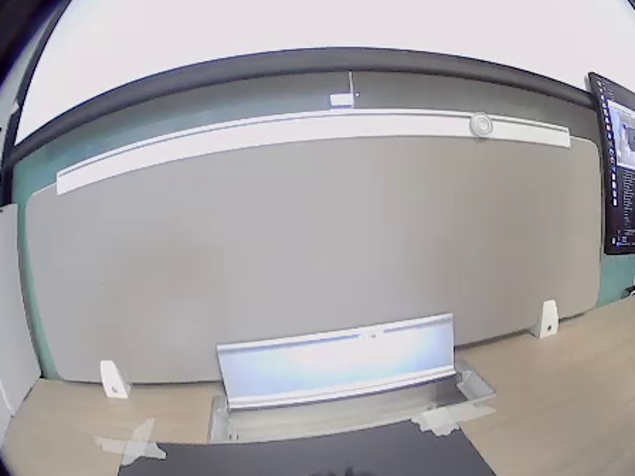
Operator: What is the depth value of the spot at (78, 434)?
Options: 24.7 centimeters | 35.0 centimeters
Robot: 35.0 centimeters
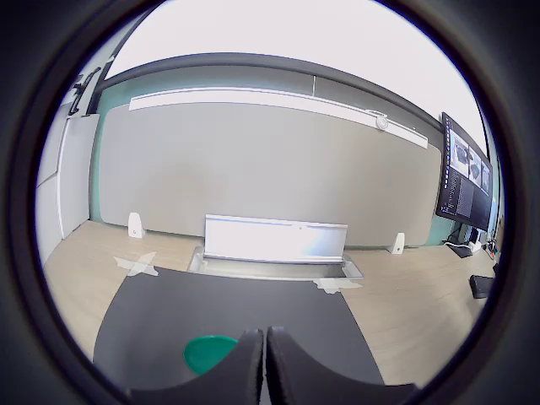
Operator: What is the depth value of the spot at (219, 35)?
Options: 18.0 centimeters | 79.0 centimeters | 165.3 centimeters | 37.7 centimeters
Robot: 37.7 centimeters
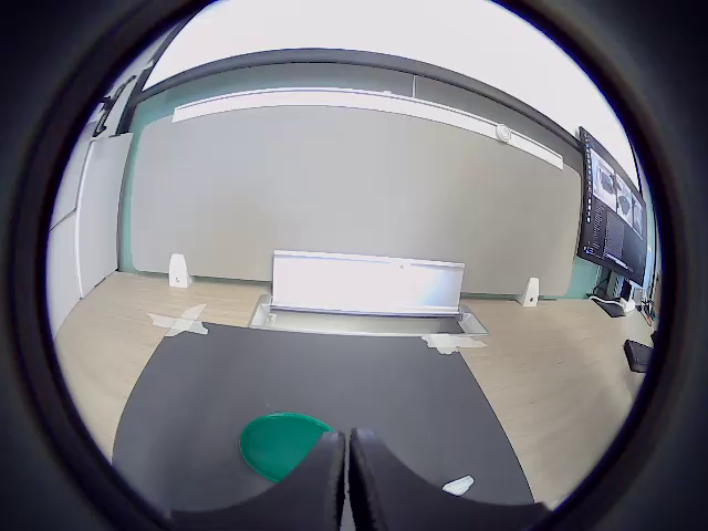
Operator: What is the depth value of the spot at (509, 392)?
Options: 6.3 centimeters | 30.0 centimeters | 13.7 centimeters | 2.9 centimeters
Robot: 30.0 centimeters
